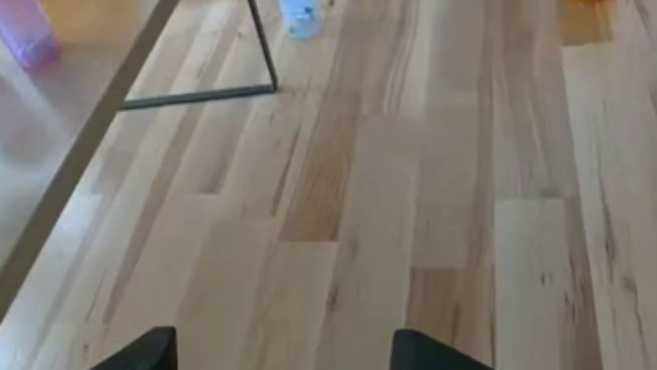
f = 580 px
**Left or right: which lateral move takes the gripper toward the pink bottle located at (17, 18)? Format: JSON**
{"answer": "left"}

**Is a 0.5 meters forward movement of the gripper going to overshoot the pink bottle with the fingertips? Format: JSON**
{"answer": true}

